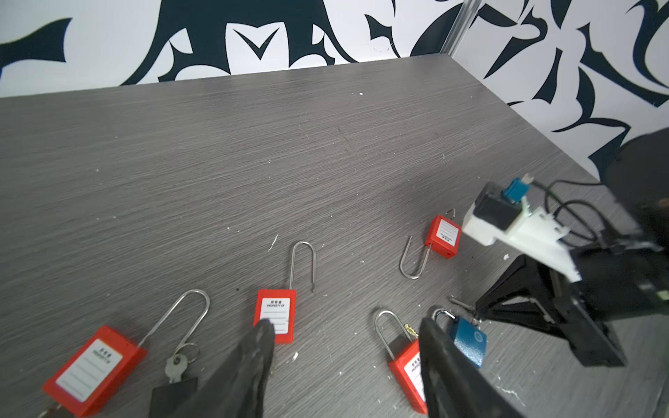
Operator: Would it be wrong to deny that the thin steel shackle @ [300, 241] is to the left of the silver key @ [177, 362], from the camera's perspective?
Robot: no
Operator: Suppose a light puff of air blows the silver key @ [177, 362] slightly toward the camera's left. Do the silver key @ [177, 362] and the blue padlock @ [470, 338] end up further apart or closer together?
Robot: further apart
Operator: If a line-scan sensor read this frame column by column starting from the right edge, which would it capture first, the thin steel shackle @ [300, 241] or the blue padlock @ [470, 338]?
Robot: the blue padlock
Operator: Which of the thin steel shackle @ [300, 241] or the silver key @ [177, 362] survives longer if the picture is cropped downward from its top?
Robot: the silver key
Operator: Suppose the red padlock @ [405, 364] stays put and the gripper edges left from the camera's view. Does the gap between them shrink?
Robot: no
